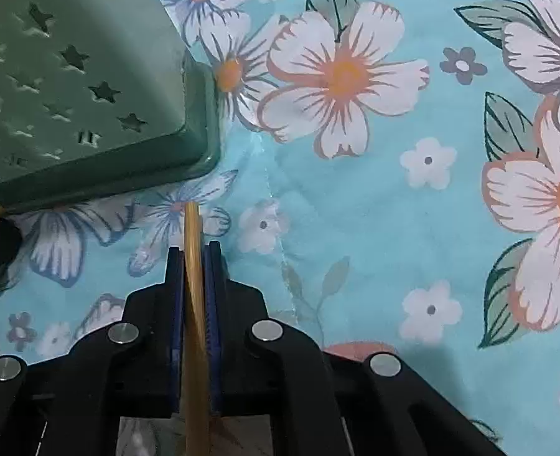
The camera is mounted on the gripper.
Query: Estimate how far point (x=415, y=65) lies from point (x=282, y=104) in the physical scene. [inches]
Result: 2.1
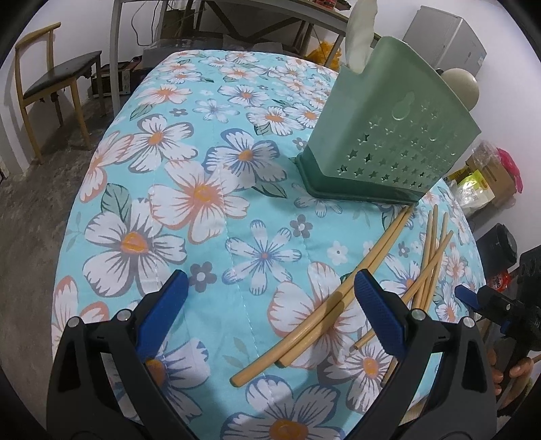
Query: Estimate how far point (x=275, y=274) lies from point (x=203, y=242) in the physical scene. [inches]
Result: 1.9
